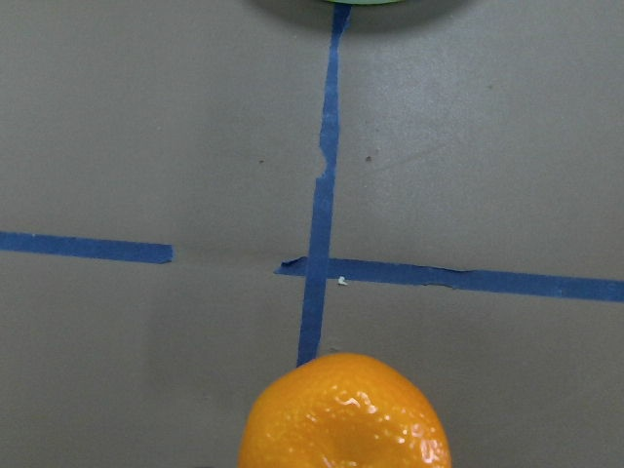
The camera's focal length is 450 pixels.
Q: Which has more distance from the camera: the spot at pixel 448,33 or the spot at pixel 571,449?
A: the spot at pixel 448,33
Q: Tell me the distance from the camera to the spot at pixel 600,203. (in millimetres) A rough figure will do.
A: about 214 millimeters
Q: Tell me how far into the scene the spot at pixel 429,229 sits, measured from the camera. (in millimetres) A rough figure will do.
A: about 217 millimeters
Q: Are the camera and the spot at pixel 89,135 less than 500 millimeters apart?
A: yes
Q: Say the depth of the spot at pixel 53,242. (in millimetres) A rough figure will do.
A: about 228 millimeters
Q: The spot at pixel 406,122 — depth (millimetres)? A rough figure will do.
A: about 230 millimeters
